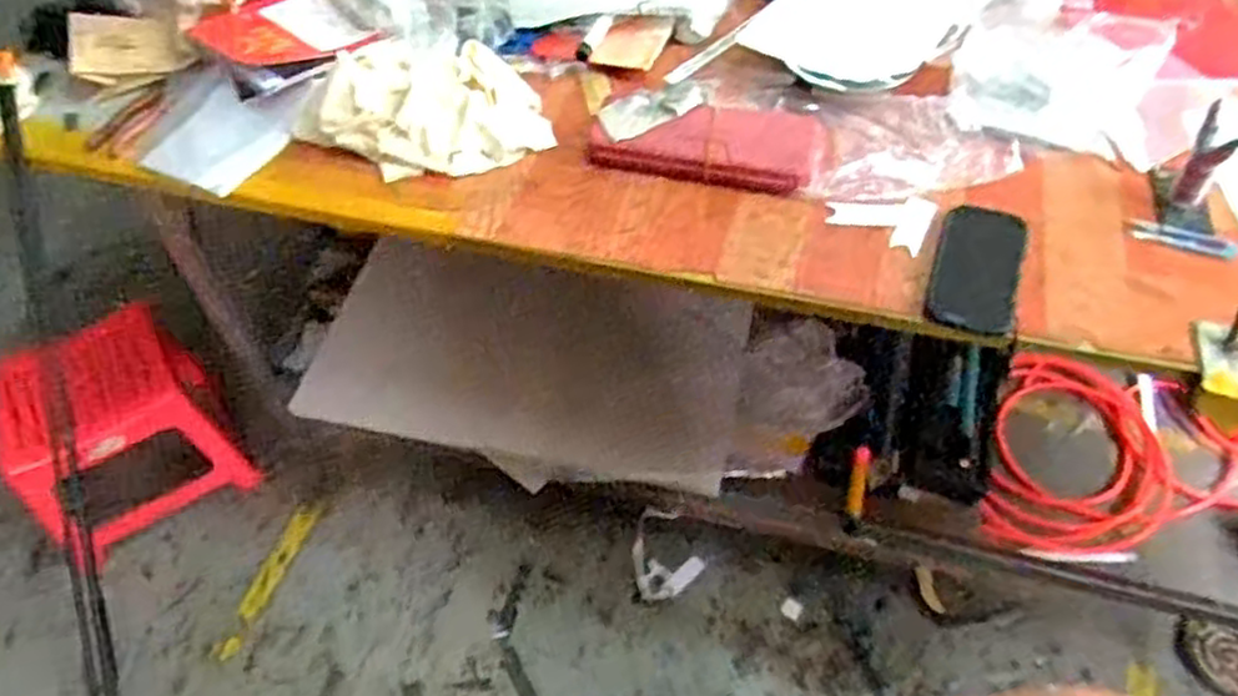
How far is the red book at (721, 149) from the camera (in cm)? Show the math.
Endpoints: (592, 126), (823, 158)
Physical span: about 26.4 cm
Span in pixels = sqrt((823 - 592)^2 + (158 - 126)^2) = 233 px
Focal length: about 870 px
Distance from the camera = focal length * physical span / span in pixels = 870 * 26.4 / 233 = 98.6 cm
